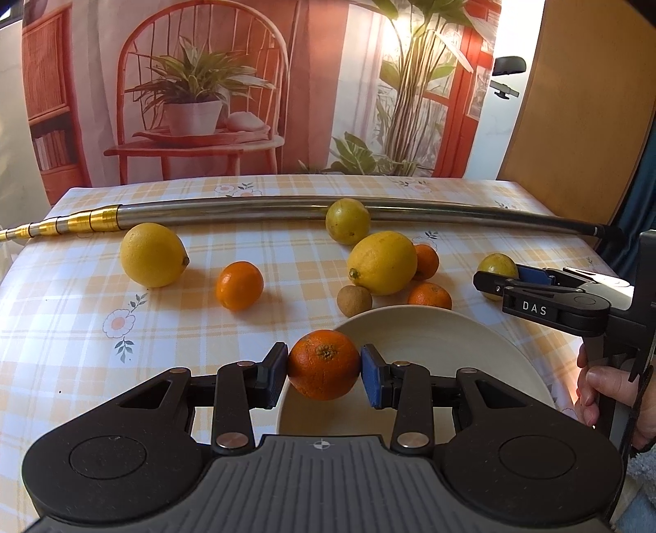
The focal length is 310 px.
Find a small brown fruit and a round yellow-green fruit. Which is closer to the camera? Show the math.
Small brown fruit: at (354, 300), depth ≈ 23.8 cm
Round yellow-green fruit: at (347, 217), depth ≈ 29.7 cm
Compare the depths: 23.8 < 29.7
Closer to the camera: small brown fruit
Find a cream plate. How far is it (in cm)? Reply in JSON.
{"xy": [445, 341], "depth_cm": 22.5}
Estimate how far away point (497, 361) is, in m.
0.209
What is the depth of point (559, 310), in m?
0.163
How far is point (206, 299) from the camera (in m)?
0.247
